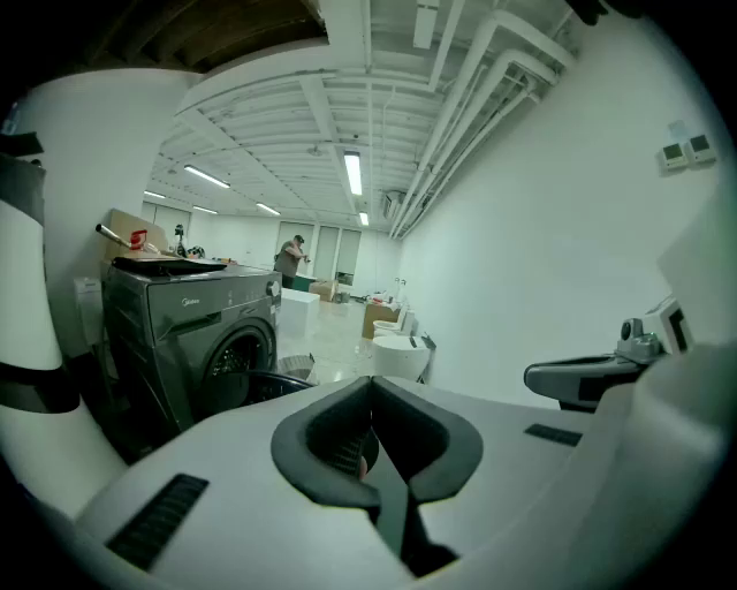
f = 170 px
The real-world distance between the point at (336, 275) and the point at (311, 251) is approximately 117.8 cm.
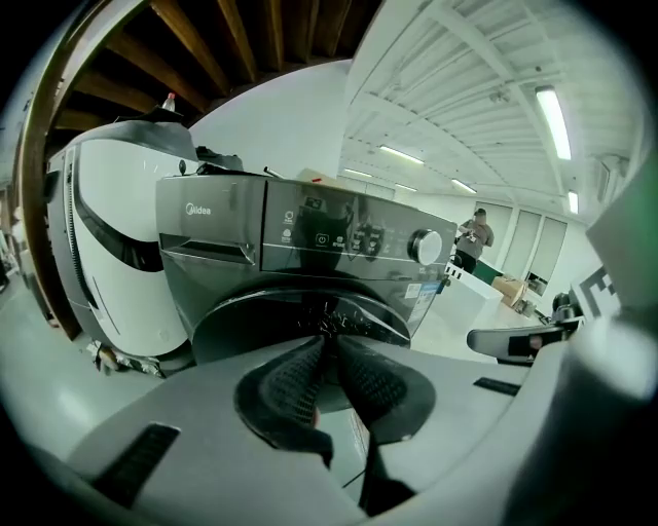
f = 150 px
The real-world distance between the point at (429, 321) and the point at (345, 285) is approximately 237.1 cm.
